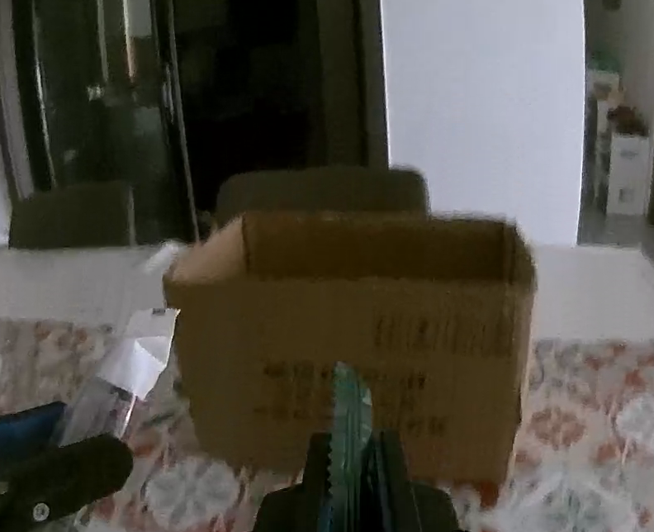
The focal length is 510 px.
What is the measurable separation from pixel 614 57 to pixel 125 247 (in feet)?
13.449

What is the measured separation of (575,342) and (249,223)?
13.60 inches

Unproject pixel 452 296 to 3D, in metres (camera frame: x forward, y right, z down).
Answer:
(0.266, 0.067, 0.016)

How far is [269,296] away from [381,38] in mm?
1286

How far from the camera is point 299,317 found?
0.964 feet

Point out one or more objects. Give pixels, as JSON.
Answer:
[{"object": "dark green snack packet", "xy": [351, 434]}]

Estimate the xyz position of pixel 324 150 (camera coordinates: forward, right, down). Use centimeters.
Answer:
(171.2, -0.9, -39.4)

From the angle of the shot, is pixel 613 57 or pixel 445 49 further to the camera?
pixel 613 57

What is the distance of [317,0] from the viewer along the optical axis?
1.522 metres

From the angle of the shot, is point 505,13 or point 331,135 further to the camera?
point 331,135

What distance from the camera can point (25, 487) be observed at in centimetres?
9.3

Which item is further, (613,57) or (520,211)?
(613,57)

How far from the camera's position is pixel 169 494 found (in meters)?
0.335

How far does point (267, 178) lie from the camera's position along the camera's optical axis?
0.871m

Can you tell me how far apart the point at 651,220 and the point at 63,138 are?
356.8cm

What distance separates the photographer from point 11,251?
3.288 ft

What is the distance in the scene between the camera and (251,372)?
319 millimetres

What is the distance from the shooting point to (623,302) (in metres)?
0.546
